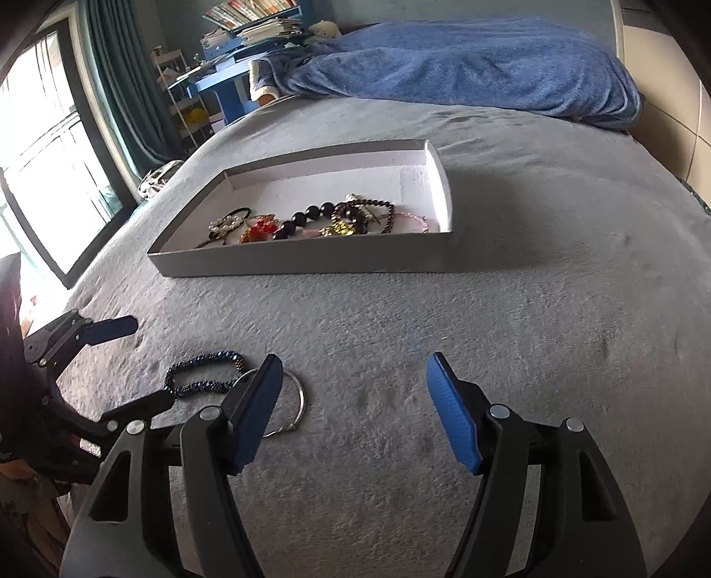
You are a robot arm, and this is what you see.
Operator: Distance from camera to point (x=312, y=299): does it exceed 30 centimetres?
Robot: No.
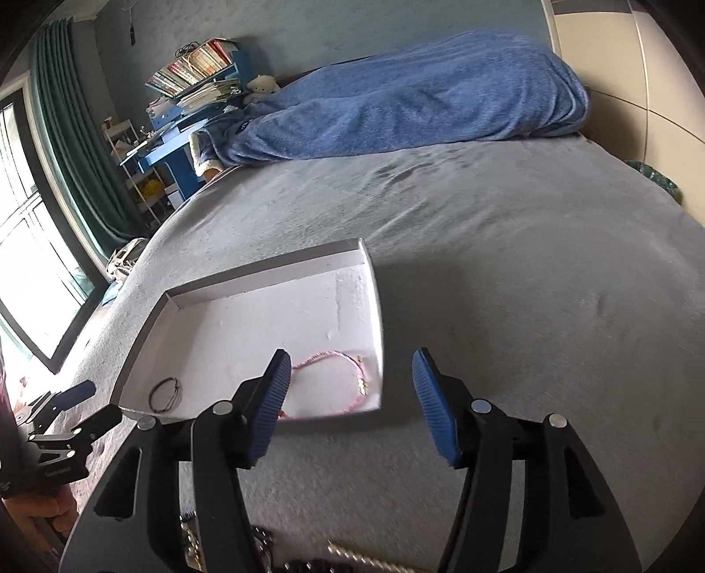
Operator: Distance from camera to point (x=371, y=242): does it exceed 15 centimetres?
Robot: Yes.
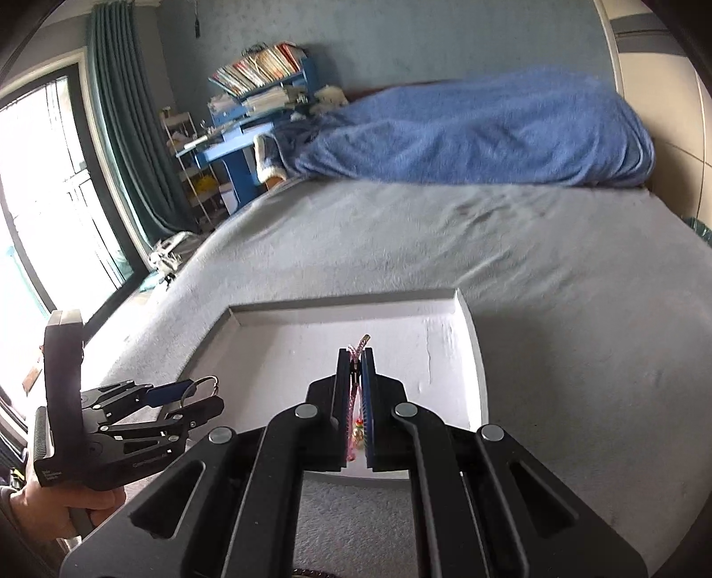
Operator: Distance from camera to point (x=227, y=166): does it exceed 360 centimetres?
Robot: No.
